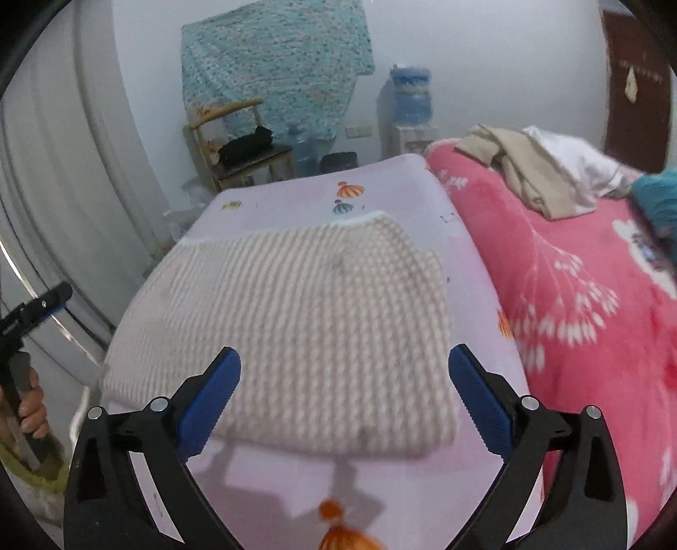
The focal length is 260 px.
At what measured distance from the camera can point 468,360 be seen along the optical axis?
91 millimetres

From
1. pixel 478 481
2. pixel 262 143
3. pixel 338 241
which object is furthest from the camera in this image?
pixel 262 143

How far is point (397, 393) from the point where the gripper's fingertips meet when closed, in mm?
81

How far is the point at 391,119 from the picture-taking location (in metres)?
1.496

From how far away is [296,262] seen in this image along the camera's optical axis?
0.284 meters

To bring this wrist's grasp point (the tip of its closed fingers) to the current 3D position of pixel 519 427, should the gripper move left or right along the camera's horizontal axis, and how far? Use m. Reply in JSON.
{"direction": "right", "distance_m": 0.052}

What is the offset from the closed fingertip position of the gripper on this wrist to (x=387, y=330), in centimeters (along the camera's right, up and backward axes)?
(3.5, -1.0, -9.3)

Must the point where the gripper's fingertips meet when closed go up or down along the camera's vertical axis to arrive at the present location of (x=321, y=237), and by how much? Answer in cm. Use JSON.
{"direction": "up", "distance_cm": 8.6}

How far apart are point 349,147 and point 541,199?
1.559m

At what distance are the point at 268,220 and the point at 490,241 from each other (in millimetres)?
401

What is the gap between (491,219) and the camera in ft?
1.149

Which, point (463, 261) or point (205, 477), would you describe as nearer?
point (205, 477)

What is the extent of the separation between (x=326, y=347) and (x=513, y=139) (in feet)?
1.846

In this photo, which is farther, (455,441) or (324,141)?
(324,141)

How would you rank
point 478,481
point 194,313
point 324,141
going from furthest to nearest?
1. point 324,141
2. point 194,313
3. point 478,481

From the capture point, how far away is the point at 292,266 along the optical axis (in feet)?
0.915

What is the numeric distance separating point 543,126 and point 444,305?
2.156m

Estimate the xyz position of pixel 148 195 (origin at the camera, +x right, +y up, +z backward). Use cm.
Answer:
(-120.1, 49.7, -116.8)

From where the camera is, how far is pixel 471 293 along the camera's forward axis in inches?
10.87

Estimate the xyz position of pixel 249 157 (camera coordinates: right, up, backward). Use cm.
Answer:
(-47.2, 58.6, -110.2)

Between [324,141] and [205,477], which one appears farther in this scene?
[324,141]

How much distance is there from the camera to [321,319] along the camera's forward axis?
9.11 inches

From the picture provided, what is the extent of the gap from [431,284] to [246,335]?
0.604 feet

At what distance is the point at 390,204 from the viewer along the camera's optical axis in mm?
450

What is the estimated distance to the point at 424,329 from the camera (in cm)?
21.2

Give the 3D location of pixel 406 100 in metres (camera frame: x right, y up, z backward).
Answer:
(0.358, 1.063, -1.263)

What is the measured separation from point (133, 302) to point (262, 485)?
315mm
